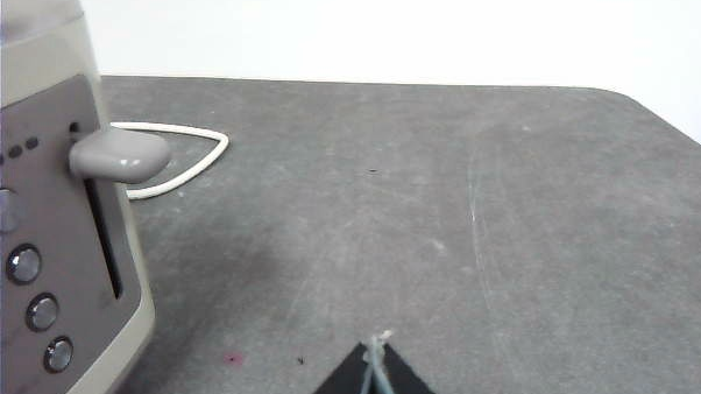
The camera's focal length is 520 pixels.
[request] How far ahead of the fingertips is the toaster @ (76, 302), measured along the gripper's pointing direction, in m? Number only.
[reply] 0.069
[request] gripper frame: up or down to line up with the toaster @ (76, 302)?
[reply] down
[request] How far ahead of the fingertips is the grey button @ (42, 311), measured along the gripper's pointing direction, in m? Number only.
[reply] 0.053
